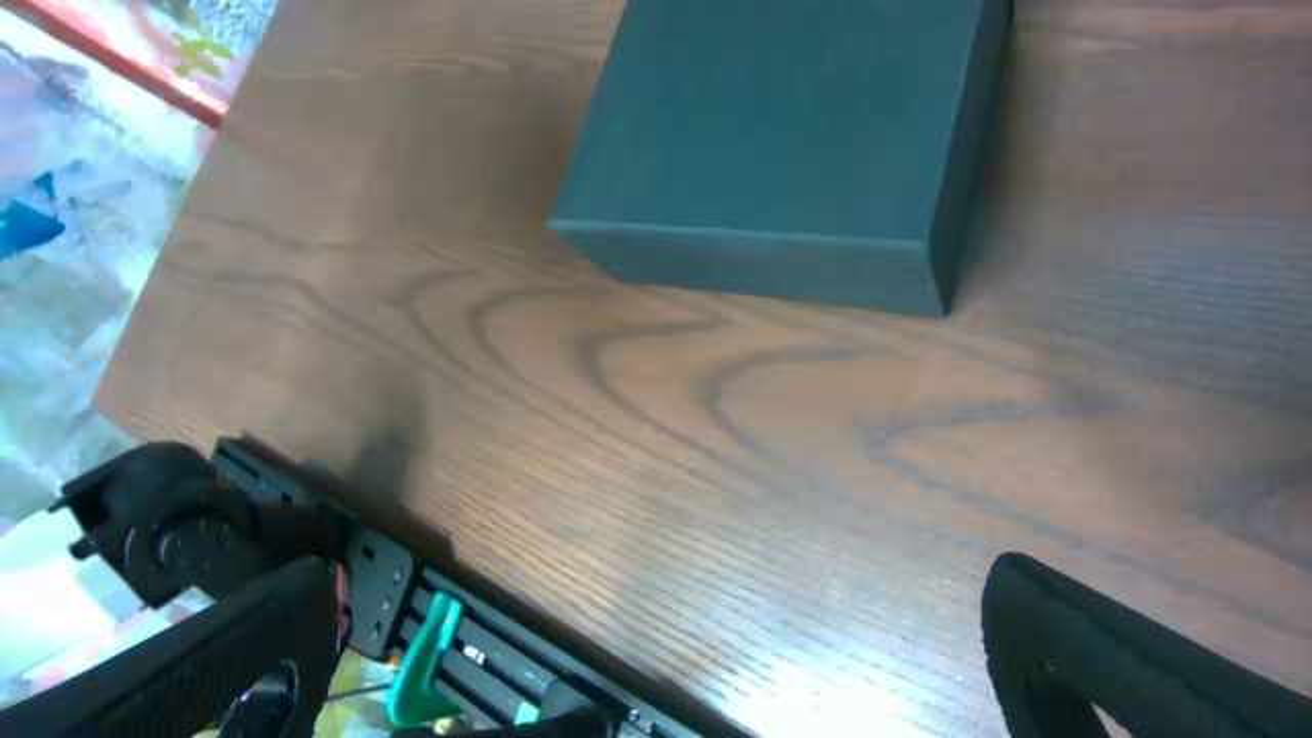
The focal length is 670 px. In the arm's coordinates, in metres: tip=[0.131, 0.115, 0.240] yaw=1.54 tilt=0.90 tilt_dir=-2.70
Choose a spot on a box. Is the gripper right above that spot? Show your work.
Box: pixel (771, 175)
Spot straight below the gripper: (927, 604)
Error right in the image: about -0.033 m
Error up in the image: about 0.188 m
Image right, in the arm's axes = (cos(yaw), sin(yaw)) = (cos(1.54), sin(1.54)) = (0.031, 1.000)
Image up, in the arm's axes = (-sin(yaw), cos(yaw)) = (-1.000, 0.031)
Move = error right * image right + error up * image up = -0.033 * (0.031, 1.000) + 0.188 * (-1.000, 0.031) = (-0.189, -0.027) m
Goal = tip + move = (0.131, 0.115) + (-0.189, -0.027) = (-0.058, 0.088) m
Length of the move = sqrt((-0.189)^2 + (-0.027)^2) = 0.191 m
Lined up (within 0.02 m)? 0.191 >= 0.02, so no
